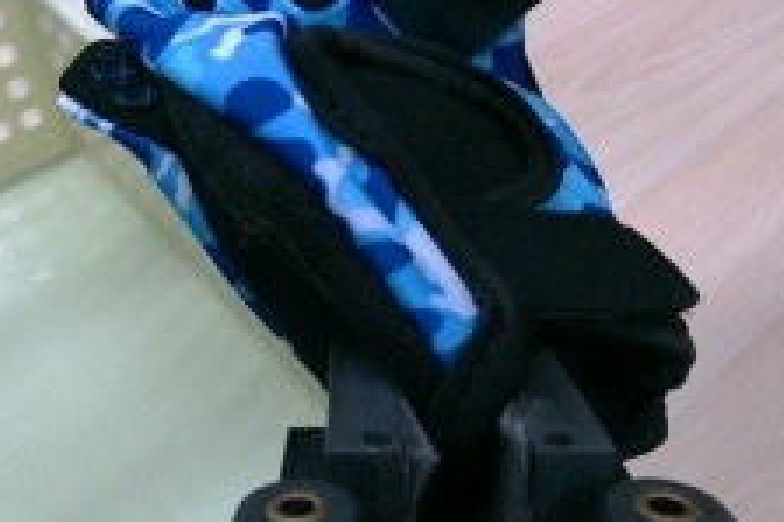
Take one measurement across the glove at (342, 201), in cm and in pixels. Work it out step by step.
Real span ~ 4.6 cm
Edges: (239, 286), (496, 75)
Apparent span = sqrt((496 - 239)**2 + (286 - 75)**2) = 333 px
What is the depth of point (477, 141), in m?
0.10
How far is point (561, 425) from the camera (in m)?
0.07
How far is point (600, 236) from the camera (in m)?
0.09
